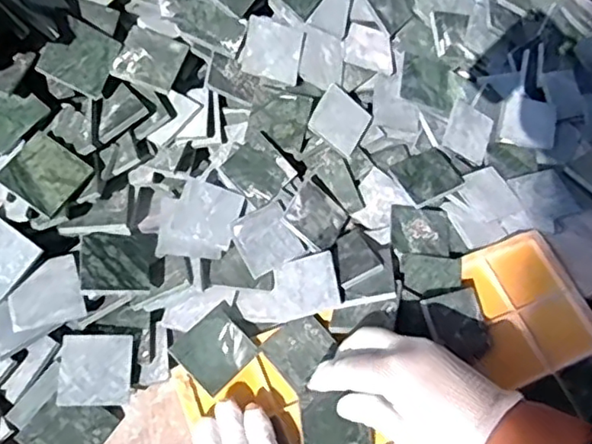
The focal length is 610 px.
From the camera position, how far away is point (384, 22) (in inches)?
22.96

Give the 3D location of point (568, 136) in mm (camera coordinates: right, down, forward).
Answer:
(272, -85, 608)

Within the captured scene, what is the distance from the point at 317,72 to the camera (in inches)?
21.43

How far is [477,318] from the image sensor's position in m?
0.479

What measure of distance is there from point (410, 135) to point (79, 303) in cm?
33.2

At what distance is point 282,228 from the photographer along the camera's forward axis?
19.49 inches

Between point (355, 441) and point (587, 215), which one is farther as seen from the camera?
point (587, 215)

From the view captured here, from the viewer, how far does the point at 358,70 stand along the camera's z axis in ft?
1.845

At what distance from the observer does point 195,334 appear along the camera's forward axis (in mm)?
457

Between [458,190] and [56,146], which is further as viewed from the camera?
[458,190]

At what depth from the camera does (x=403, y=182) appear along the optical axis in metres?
0.536

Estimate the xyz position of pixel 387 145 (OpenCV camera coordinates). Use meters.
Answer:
(0.086, -0.072, 0.573)

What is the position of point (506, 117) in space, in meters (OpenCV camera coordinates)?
(0.201, -0.099, 0.582)

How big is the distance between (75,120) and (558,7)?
51.5 centimetres

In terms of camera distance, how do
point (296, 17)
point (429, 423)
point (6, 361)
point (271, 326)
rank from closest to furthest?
point (429, 423)
point (6, 361)
point (271, 326)
point (296, 17)

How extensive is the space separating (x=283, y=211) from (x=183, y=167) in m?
0.097

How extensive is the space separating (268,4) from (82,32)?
164 mm

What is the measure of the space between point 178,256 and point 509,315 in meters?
0.269

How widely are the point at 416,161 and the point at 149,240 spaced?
0.244 meters

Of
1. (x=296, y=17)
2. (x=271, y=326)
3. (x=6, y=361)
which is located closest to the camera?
(x=6, y=361)

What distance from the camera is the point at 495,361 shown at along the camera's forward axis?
1.542 ft

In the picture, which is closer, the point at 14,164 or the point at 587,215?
the point at 14,164

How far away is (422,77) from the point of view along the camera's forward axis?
1.887 ft
